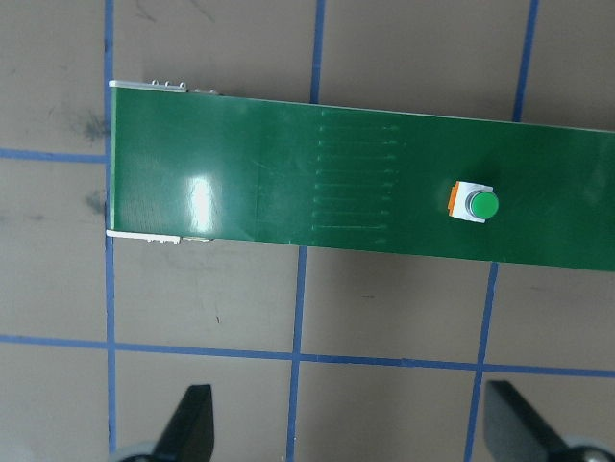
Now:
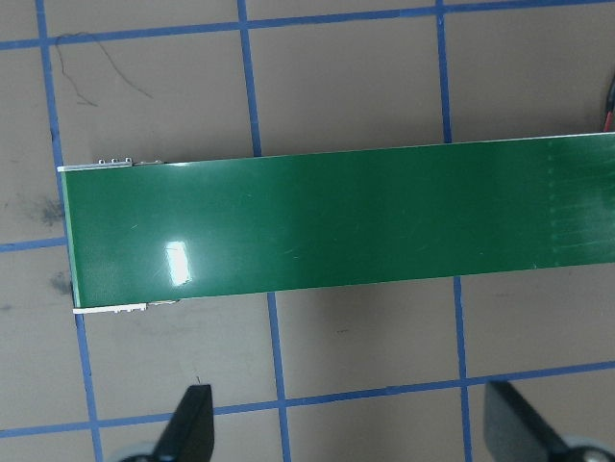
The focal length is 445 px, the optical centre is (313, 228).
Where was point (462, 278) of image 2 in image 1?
[500, 265]
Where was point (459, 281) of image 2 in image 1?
[497, 267]
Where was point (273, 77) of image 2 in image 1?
[344, 20]
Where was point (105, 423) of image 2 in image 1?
[121, 346]
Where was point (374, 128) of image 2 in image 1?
[441, 93]
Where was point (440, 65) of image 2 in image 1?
[525, 36]
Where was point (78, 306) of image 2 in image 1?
[112, 228]
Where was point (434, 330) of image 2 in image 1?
[461, 312]
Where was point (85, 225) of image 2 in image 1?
[129, 147]
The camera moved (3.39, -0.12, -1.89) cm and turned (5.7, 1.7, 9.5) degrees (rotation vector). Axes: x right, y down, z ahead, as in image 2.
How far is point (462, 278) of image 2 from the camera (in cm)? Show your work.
In image 1: (500, 265)
Lens distortion: small
Corrected for the turn = (500, 265) rotated by (-5.7, -1.7, -9.5) degrees = (494, 279)
Parallax in x = 494 − 462 = 32 px
Pixels from centre = 494 − 313 = 181 px
Depth = (focal length × move right − pixels from centre × move ahead) / parallax = (445 × 3.39 − 181 × (-1.89)) / 32 = (1508.55 − (-342.09)) / 32 = 1850.64 / 32 = 57.8 cm
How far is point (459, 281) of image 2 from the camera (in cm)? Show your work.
In image 1: (497, 267)
Lens distortion: small
Corrected for the turn = (497, 267) rotated by (-5.7, -1.7, -9.5) degrees = (491, 281)
Parallax in x = 491 − 459 = 32 px
Pixels from centre = 491 − 313 = 178 px
Depth = (focal length × move right − pixels from centre × move ahead) / parallax = (445 × 3.39 − 178 × (-1.89)) / 32 = (1508.55 − (-336.42)) / 32 = 1844.97 / 32 = 57.7 cm
